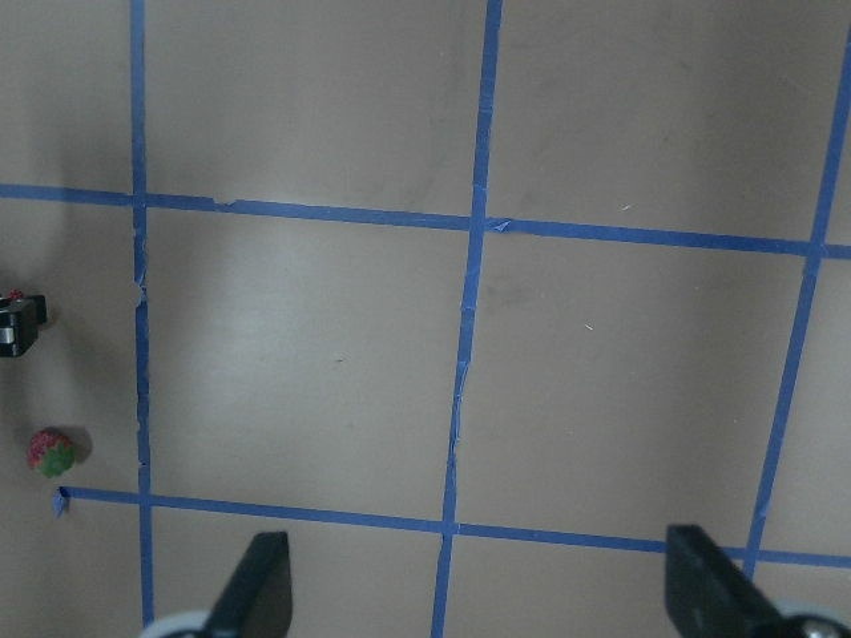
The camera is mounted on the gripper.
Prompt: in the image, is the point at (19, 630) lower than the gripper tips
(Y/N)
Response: Y.

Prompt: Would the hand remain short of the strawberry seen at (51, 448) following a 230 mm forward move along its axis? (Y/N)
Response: Y

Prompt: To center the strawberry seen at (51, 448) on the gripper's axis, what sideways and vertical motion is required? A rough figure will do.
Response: Shift 12 in left and 3 in down.

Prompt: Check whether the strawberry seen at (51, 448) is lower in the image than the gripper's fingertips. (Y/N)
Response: N.

